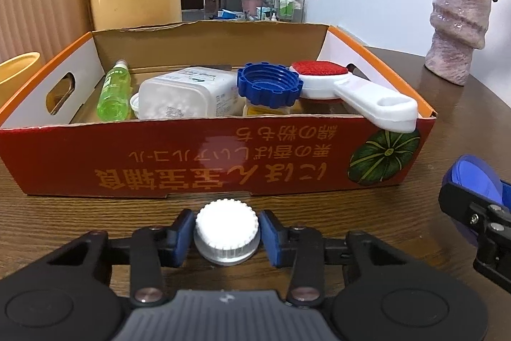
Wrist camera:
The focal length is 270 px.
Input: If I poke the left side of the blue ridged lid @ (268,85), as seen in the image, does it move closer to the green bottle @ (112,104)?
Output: no
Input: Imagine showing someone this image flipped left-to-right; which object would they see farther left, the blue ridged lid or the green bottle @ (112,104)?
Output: the blue ridged lid
